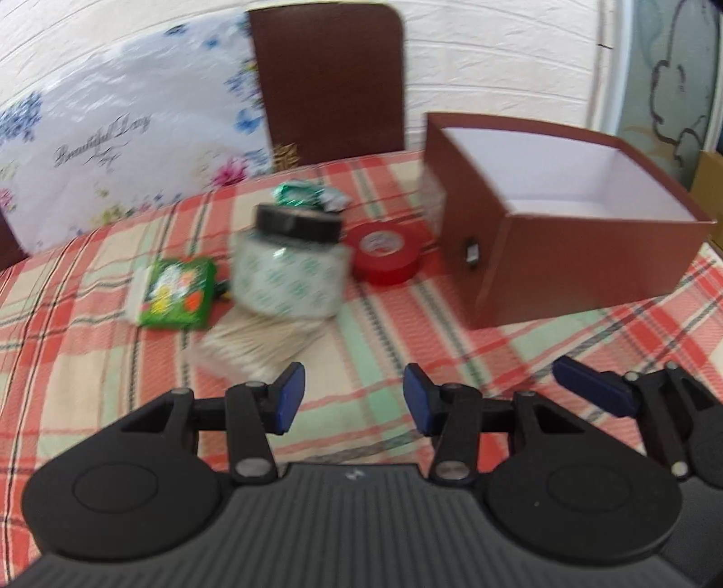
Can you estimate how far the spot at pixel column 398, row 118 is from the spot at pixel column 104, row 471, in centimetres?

49.2 cm

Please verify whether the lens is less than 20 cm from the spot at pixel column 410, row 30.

no

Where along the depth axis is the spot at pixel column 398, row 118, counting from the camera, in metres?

0.432 m

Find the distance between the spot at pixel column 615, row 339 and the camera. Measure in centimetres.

21.0 cm

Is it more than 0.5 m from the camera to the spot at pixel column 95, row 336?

no

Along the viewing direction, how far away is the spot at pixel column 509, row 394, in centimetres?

19.2 cm

